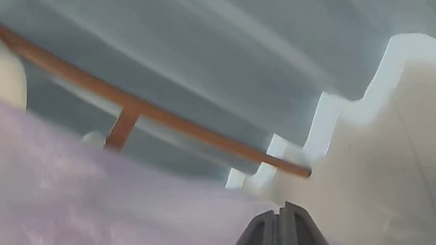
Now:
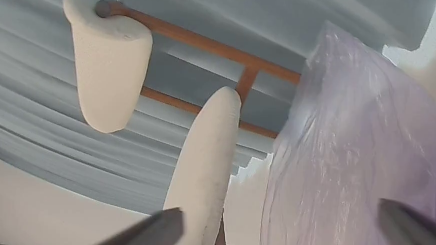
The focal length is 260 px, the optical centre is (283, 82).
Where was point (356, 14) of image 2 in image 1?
[274, 51]
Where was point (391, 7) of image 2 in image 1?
[323, 43]
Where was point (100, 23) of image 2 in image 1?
out of view
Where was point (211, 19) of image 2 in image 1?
[91, 43]
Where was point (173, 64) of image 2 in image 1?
[67, 96]
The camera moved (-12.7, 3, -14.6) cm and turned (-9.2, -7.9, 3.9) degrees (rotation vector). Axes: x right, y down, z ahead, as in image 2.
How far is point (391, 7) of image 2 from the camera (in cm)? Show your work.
Same point in image 1: (323, 43)
Lens distortion: too large to triangulate
Depth by eye ~ 57.3 cm
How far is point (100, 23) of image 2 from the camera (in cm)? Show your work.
Same point in image 1: out of view, so can't triangulate
Depth by eye ~ 35.2 cm
